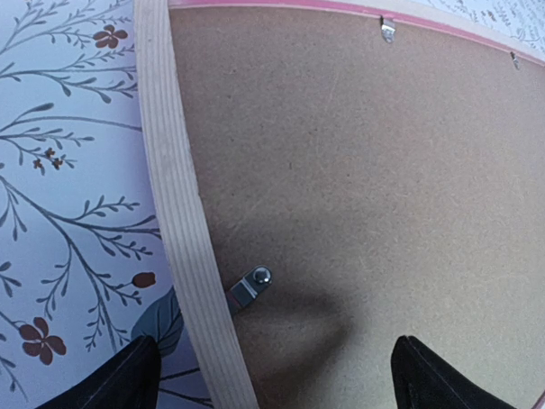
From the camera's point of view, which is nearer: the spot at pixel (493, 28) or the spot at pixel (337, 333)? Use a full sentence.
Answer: In the depth comparison of the spot at pixel (493, 28) and the spot at pixel (337, 333), the closer one is the spot at pixel (337, 333).
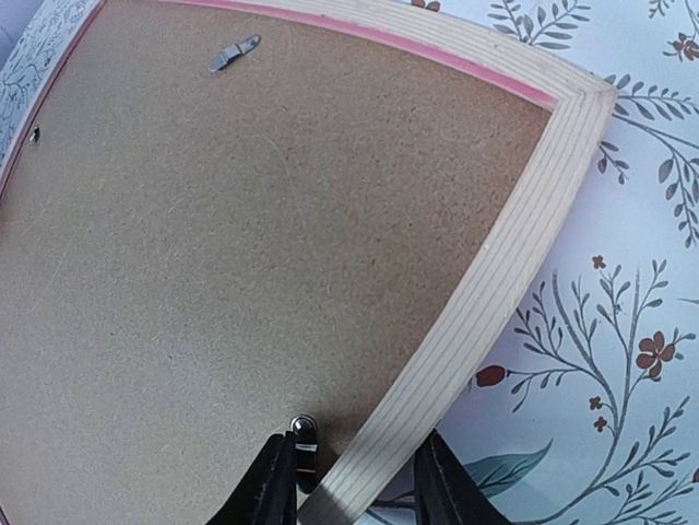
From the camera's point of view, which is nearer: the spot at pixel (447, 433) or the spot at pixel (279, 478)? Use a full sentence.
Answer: In the depth comparison of the spot at pixel (447, 433) and the spot at pixel (279, 478), the closer one is the spot at pixel (279, 478).
